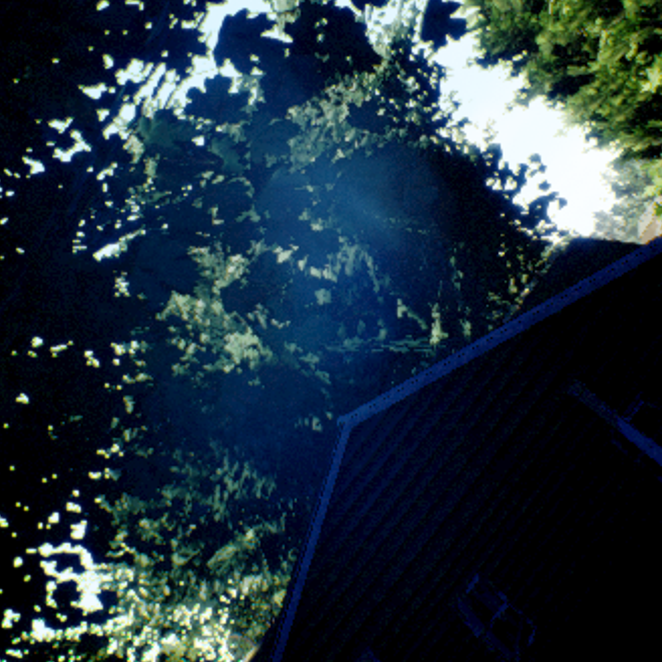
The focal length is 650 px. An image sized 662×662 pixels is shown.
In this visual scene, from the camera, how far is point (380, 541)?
10353 millimetres

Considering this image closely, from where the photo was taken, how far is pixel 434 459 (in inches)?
397

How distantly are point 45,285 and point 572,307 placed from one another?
7510 mm

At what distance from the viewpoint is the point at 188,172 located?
479cm

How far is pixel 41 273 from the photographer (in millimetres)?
4058

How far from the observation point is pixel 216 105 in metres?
4.28

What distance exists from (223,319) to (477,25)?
1672cm

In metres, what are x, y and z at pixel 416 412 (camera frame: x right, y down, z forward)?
(1.33, 1.18, 10.20)

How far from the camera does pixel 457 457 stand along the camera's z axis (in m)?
9.96

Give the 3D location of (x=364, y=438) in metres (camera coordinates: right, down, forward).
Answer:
(0.54, 1.60, 10.48)

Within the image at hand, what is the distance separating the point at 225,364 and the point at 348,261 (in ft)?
24.3

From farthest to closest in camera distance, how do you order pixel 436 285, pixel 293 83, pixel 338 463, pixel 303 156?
pixel 436 285 → pixel 303 156 → pixel 338 463 → pixel 293 83

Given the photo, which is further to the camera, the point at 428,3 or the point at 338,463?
the point at 338,463

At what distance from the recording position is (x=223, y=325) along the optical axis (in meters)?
26.3

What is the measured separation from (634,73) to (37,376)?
25133 millimetres

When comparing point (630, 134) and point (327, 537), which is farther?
point (630, 134)

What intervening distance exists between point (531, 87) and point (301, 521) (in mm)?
21682

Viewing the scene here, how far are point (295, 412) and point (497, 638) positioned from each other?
30.0ft

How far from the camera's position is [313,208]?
5.11 meters

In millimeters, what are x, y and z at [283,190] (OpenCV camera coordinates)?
(-337, -1005, 4512)

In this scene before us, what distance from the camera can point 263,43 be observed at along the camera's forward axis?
4.33 m

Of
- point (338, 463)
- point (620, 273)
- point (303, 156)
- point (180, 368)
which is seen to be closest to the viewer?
point (620, 273)

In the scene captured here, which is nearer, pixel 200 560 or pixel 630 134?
pixel 630 134
